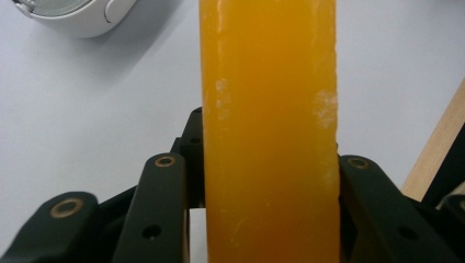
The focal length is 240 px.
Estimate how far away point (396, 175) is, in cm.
19.8
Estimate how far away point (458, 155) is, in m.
0.21
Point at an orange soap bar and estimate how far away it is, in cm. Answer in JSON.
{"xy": [269, 37], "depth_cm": 6.6}
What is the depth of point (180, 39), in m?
0.21
